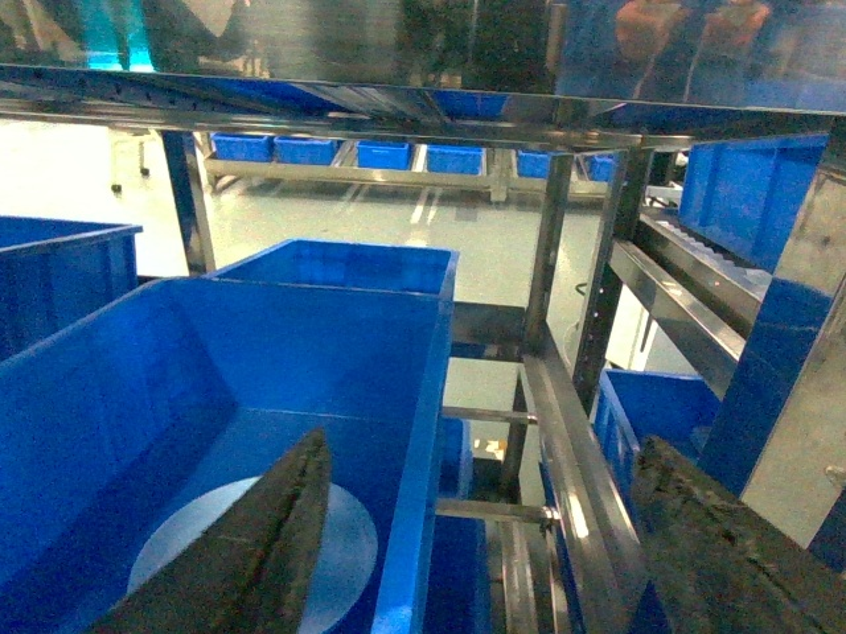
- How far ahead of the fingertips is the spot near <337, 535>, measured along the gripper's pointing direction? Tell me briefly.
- About 22.3 centimetres, forward only.
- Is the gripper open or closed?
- It looks open.
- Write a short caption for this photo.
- A round, pale object lies in an open plastic bin beside metal shelving, with more bins in the background.
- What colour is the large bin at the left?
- The large bin is blue.
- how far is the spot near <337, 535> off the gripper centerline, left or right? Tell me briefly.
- Best guess: 9.4 centimetres left.
